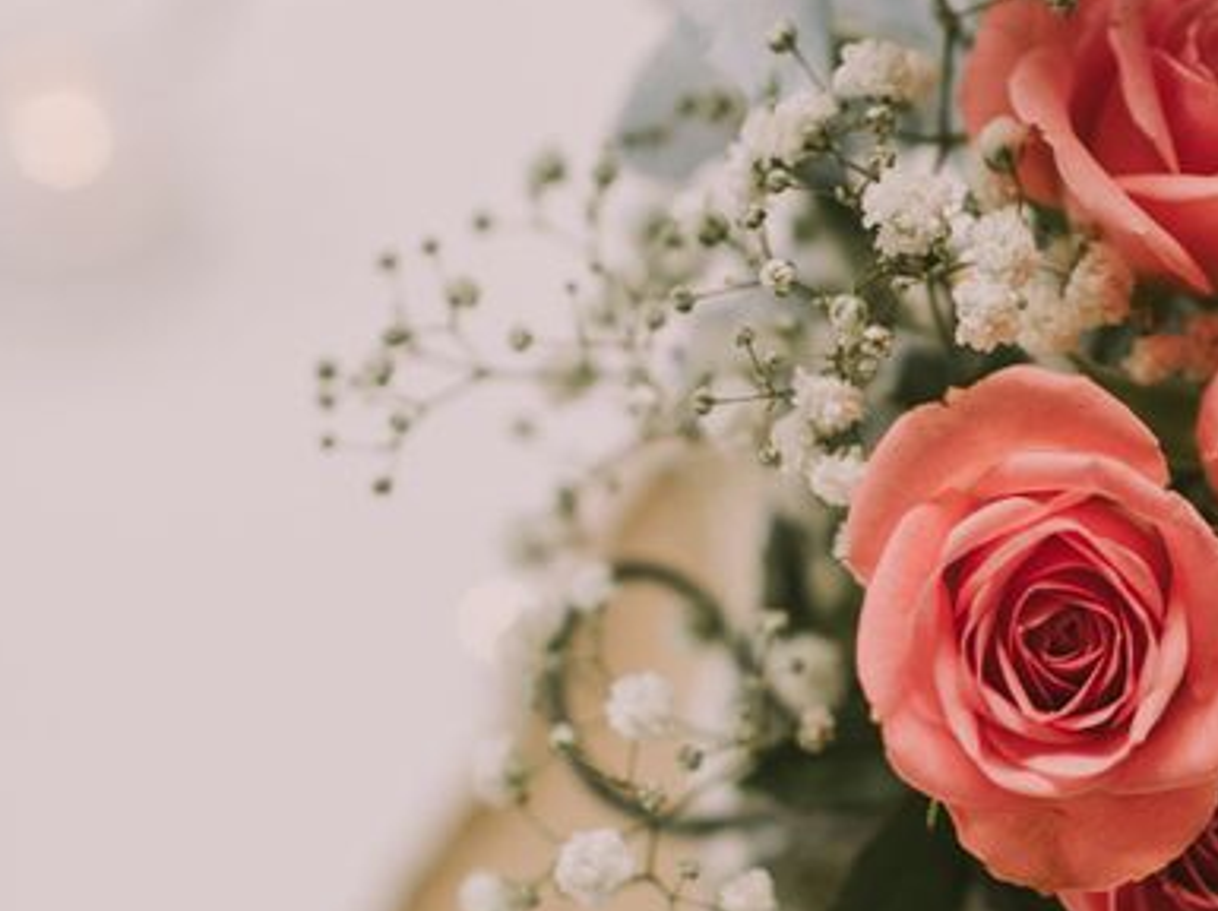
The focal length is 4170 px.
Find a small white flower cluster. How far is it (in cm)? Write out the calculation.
Pixel: (612, 877)
Edge pixels: (457, 890), (773, 884)
Span in pixels = sqrt((773 - 457)^2 + (890 - 884)^2) = 316 px
Actual span ≈ 3.0 cm
Distance from the camera = focal length * actual span / span in pixels = 4170 * 3.0 / 316 = 39.6 cm
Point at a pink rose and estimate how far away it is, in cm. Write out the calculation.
Pixel: (1051, 627)
Edge pixels: (975, 387), (1134, 874)
Span in pixels = sqrt((1134 - 975)^2 + (874 - 387)^2) = 512 px
Actual span ≈ 4.6 cm
Distance from the camera = focal length * actual span / span in pixels = 4170 * 4.6 / 512 = 37.5 cm
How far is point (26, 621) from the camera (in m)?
0.696
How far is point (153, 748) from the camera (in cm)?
67.8
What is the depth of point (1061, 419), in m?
0.379
